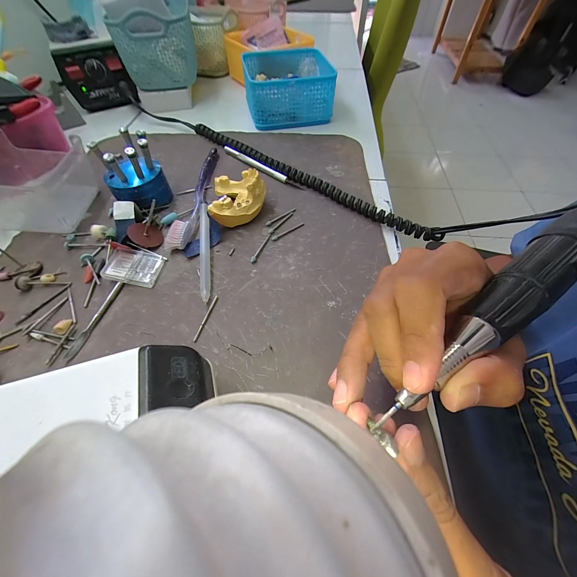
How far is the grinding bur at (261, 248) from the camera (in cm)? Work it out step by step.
Edge pixels: (269, 233), (251, 263)
Physical span parallel to the image plane: about 3.5 cm
Span in pixels = sqrt((269 - 251)^2 + (263 - 233)^2) = 35 px
Focal length: about 260 px
Distance from the camera = focal length * physical span / span in pixels = 260 * 3.5 / 35 = 26.0 cm
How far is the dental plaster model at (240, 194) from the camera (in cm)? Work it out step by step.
Edge pixels: (243, 171), (242, 225)
Physical span parallel to the image plane: about 5.9 cm
Span in pixels = sqrt((243 - 242)^2 + (225 - 171)^2) = 54 px
Distance from the camera = focal length * physical span / span in pixels = 260 * 5.9 / 54 = 28.4 cm
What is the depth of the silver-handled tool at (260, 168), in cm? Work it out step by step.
Edge pixels: (224, 148), (303, 189)
Physical span parallel to the image plane: about 11.6 cm
Span in pixels = sqrt((303 - 224)^2 + (189 - 148)^2) = 89 px
Distance from the camera = focal length * physical span / span in pixels = 260 * 11.6 / 89 = 33.9 cm
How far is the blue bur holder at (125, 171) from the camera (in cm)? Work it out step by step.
Edge pixels: (121, 127), (159, 209)
Physical span parallel to the image plane: about 9.7 cm
Span in pixels = sqrt((159 - 121)^2 + (209 - 127)^2) = 90 px
Distance from the camera = focal length * physical span / span in pixels = 260 * 9.7 / 90 = 28.0 cm
